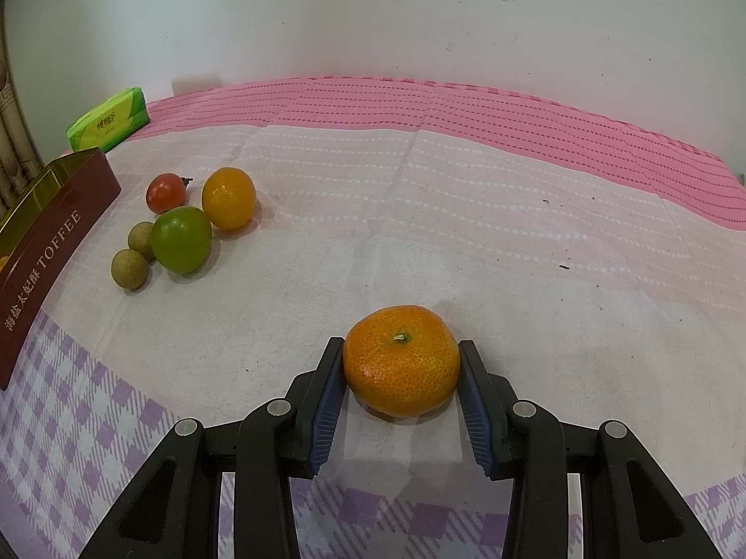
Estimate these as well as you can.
Can the hand, opened 2 centimeters, get around the dimpled mandarin?
Answer: No.
What depth does the camera see the dimpled mandarin at, in centimetres?
Answer: That's 9.5 centimeters.
